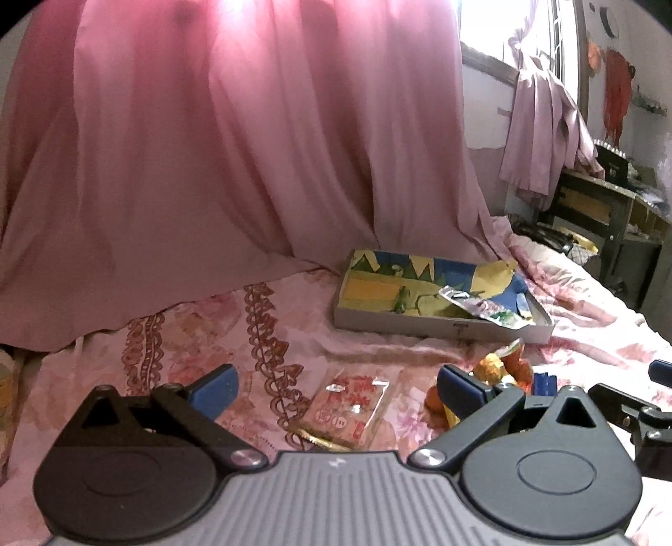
From where the picture was taken, the long pink curtain at (235, 139) is about 18.9 inches away.
Measured from the camera, pixel (170, 323) is 15.8 inches away.
The distance between the lens and the pink floral bedspread at (293, 336) is 15.7 inches.
Taking pixel (351, 375) as the reference, pixel (501, 317) is farther away by 2.4 inches.
Straight-line distance, pixel (203, 242) to the long pink curtain at (235, 139): 7.8 inches.
